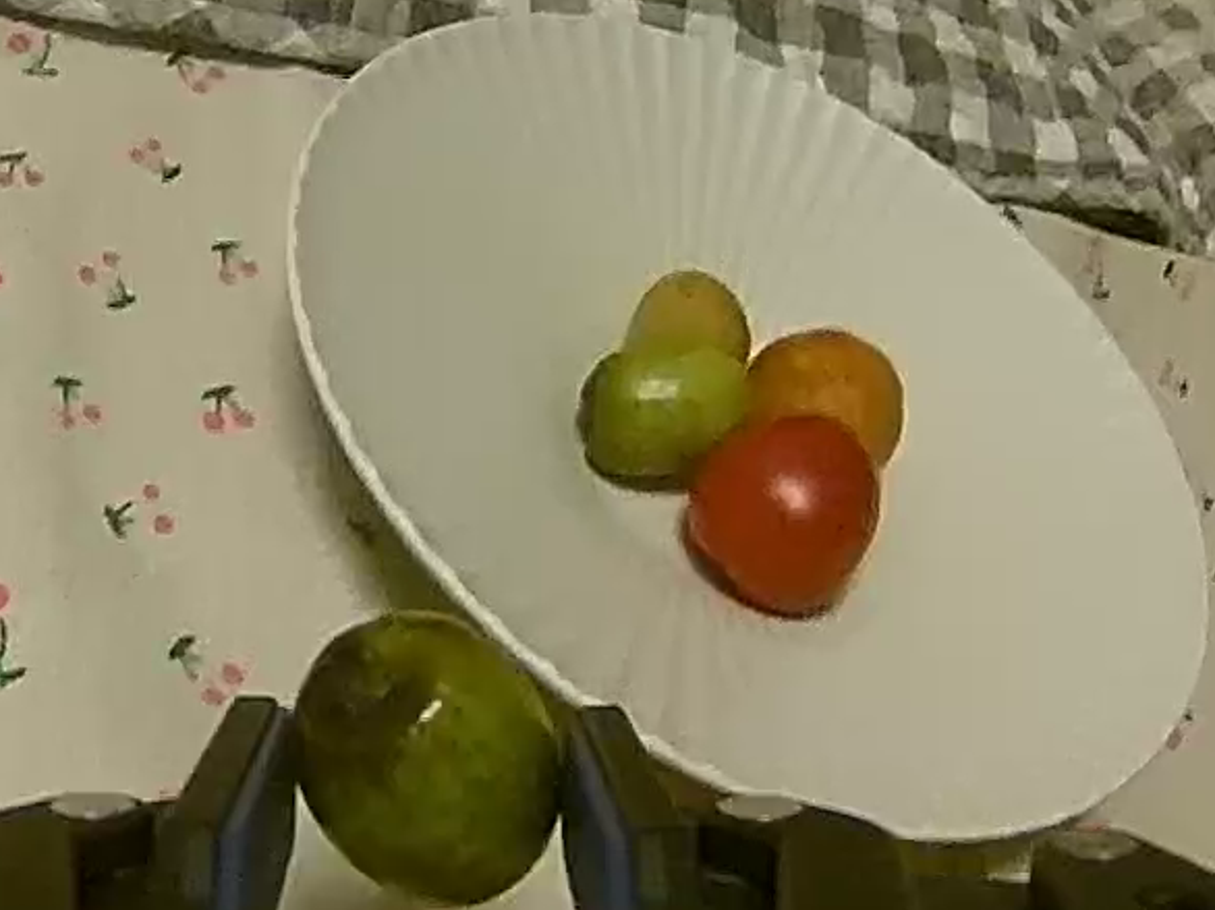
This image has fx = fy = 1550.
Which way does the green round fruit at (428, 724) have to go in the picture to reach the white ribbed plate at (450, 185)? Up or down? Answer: up
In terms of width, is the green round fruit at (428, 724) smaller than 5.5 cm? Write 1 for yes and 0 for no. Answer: 1
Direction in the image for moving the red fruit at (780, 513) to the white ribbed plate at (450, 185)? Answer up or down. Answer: up
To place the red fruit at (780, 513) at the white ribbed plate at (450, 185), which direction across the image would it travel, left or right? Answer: left
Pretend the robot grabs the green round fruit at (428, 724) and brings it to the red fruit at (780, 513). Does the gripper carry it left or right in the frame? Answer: right
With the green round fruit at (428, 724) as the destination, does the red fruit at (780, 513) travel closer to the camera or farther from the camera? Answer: closer
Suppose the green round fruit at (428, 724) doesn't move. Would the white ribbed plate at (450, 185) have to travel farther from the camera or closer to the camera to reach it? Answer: closer
